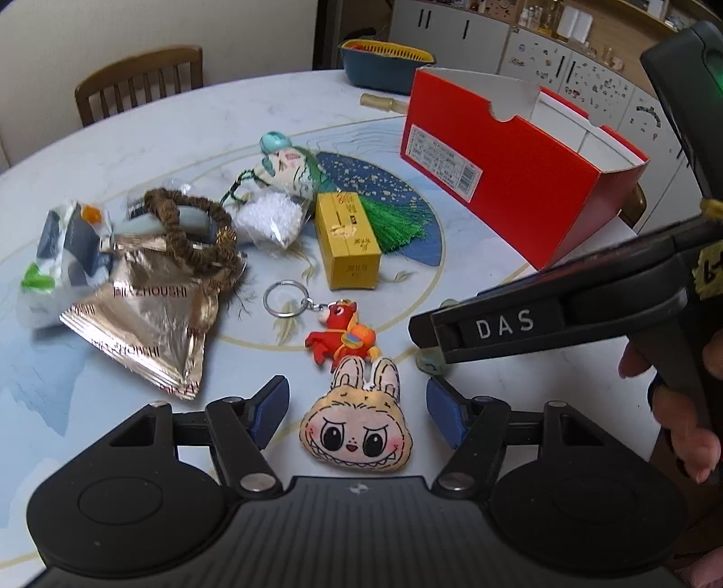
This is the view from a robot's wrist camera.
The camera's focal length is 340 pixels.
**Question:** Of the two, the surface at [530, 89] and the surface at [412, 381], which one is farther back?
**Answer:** The surface at [530, 89]

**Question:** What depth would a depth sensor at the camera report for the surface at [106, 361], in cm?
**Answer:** 17.1 centimeters

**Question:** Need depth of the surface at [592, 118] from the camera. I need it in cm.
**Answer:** 134.0 centimeters

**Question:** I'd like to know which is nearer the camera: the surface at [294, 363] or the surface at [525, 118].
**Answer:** The surface at [294, 363]

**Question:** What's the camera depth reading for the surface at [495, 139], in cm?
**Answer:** 25.2 centimeters

